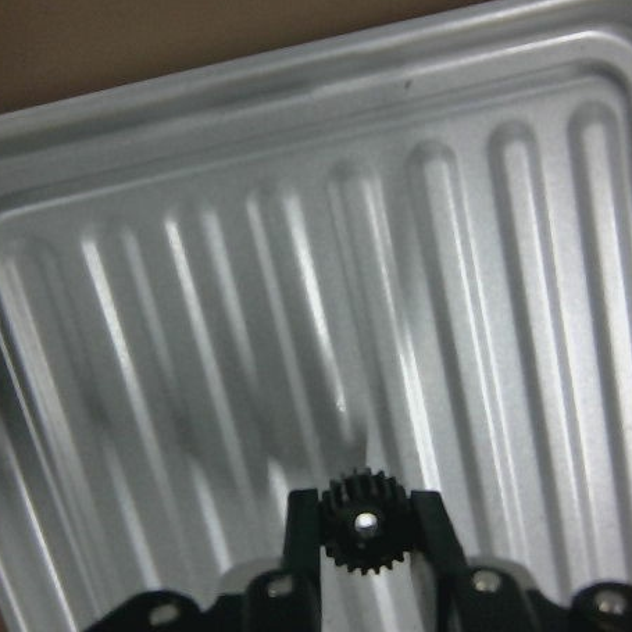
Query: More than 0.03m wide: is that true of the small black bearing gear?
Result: no
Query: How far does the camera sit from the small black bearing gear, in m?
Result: roughly 0.143m
